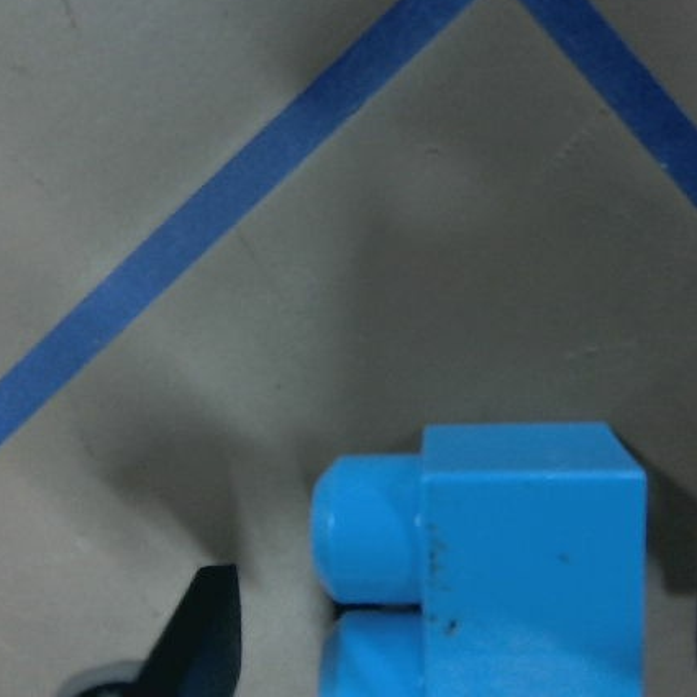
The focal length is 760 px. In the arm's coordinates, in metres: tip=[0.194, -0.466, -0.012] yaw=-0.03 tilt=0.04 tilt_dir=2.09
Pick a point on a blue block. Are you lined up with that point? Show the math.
Blue block: pixel (535, 533)
Spot straight below the gripper: (475, 579)
Gap right in the image: about 0.008 m
Gap up in the image: about 0.023 m
Image right, in the arm's axes = (cos(yaw), sin(yaw)) = (cos(-0.03), sin(-0.03)) = (1.000, -0.030)
Image up, in the arm's axes = (-sin(yaw), cos(yaw)) = (0.030, 1.000)
Move = gap right * image right + gap up * image up = 0.008 * (1.000, -0.030) + 0.023 * (0.030, 1.000) = (0.009, 0.023) m
New position = tip + move = (0.194, -0.466) + (0.009, 0.023) = (0.203, -0.443) m
Distance to move = sqrt(0.009^2 + 0.023^2) = 0.025 m
Lined up (within 0.02 m)? 0.025 >= 0.02, so no
